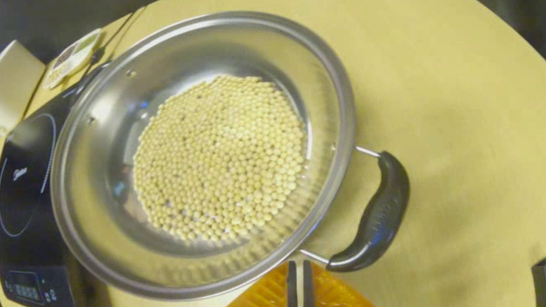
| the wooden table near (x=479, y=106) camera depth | 21.4 cm. |
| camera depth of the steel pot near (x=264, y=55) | 25.0 cm. |
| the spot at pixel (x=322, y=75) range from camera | 19.5 cm. |
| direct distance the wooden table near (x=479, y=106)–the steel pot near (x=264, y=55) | 23.5 cm. |
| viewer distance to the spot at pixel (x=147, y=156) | 26.3 cm. |
